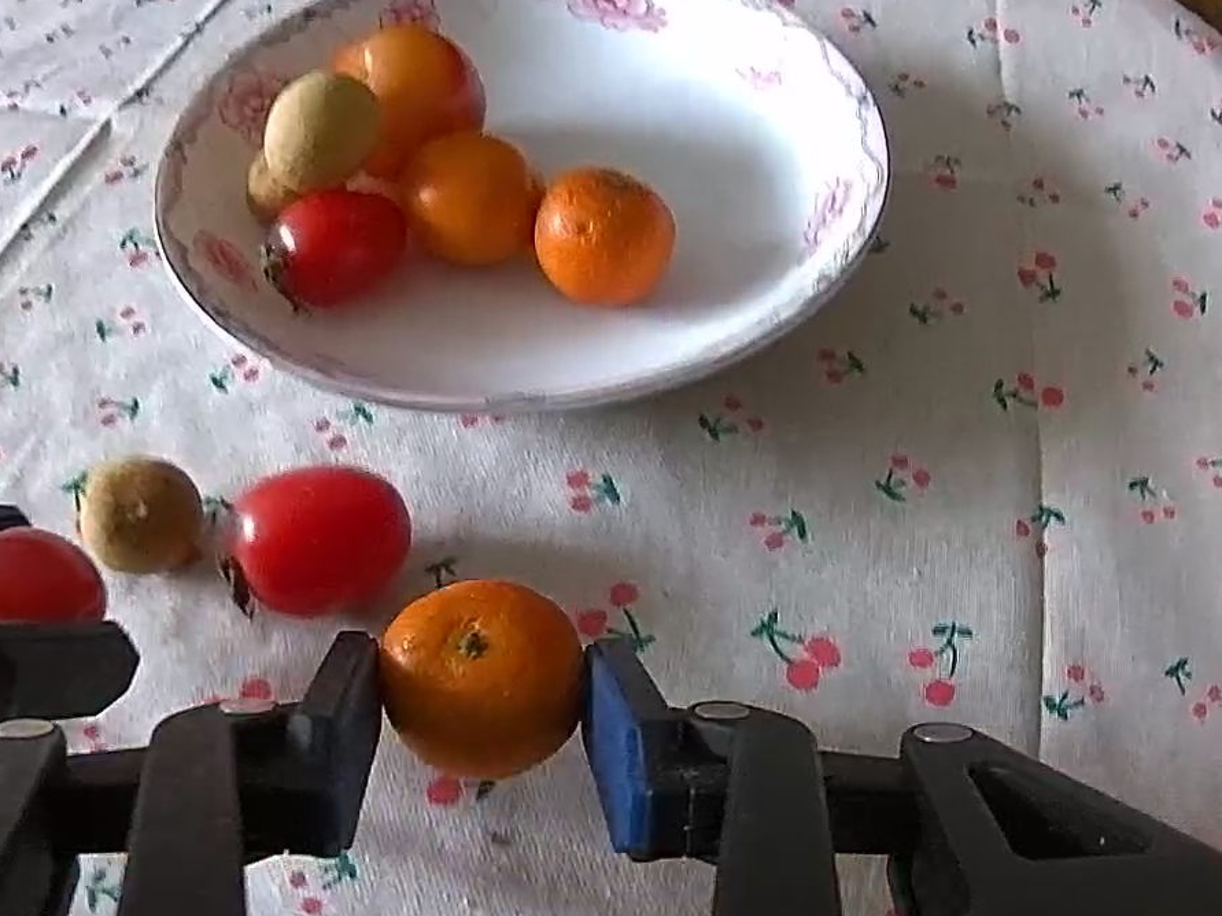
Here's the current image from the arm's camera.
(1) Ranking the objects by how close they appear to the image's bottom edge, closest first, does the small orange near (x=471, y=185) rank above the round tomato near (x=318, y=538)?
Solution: No.
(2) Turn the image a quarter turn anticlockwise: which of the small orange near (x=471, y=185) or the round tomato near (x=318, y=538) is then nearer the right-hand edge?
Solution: The round tomato.
